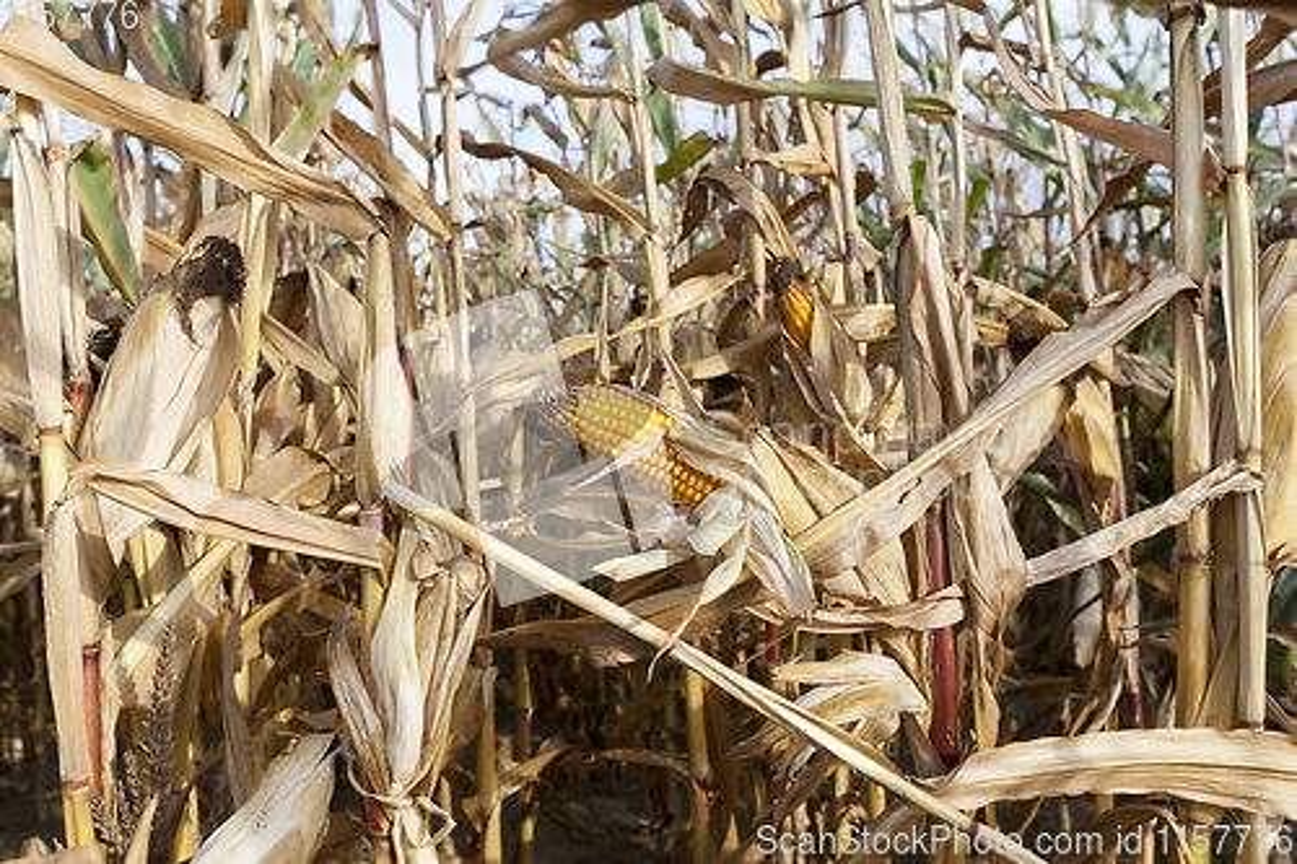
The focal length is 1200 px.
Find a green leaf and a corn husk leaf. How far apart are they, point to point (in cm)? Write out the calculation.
Green leaf: pixel (784, 86), depth: about 100.5 cm
Corn husk leaf: pixel (976, 432), depth: about 93.3 cm
Offset in the image plane: about 32.2 cm
Depth offset = 100.5 - 93.3 = 7.2 cm
Total distance = sqrt(offset in the image plane^2 + depth offset^2) = sqrt(32.2^2 + 7.2^2) = 33.0 cm
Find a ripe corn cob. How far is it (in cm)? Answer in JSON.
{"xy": [626, 432], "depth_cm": 99.6}
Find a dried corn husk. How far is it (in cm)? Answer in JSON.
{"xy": [162, 393], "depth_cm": 94.9}
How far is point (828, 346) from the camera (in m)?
1.15
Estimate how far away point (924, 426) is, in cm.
97.0
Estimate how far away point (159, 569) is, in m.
1.19
